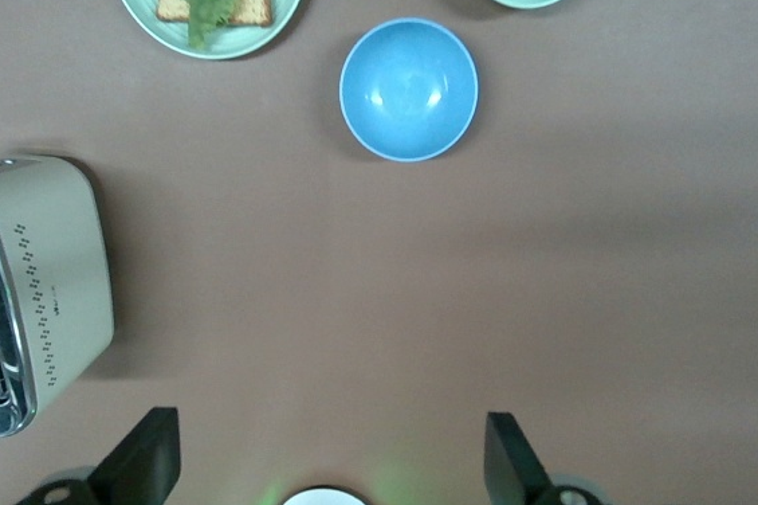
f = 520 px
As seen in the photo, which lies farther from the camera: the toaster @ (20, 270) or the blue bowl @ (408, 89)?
blue bowl
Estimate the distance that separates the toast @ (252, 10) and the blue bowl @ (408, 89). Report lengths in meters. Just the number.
0.175
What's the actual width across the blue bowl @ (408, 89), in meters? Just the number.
0.135
